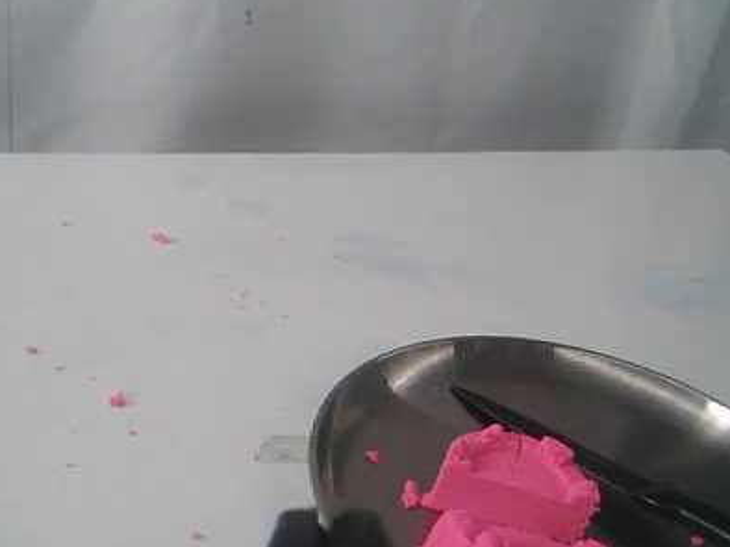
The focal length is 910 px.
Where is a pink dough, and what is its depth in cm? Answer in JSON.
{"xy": [517, 481], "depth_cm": 39.1}
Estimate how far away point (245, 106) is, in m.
0.80
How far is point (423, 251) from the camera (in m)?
0.66
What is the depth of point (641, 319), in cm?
61.5
